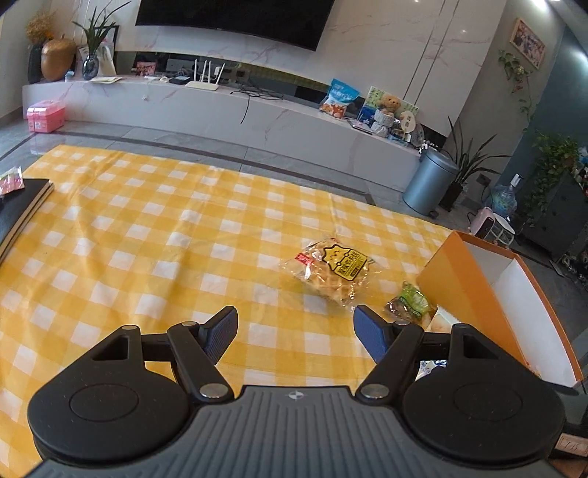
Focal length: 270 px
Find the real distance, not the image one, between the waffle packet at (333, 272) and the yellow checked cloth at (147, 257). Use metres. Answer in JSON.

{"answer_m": 0.23}

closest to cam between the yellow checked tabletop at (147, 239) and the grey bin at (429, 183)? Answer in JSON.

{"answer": "yellow checked tabletop"}

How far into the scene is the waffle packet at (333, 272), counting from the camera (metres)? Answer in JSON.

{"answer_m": 0.32}

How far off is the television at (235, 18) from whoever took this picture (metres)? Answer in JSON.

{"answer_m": 1.19}

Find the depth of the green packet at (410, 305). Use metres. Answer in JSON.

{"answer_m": 0.35}

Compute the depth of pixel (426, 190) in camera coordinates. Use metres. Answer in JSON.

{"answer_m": 1.58}

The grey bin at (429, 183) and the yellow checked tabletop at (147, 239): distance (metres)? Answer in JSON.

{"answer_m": 1.65}

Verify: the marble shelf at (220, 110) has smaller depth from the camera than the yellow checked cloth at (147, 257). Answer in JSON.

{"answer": false}

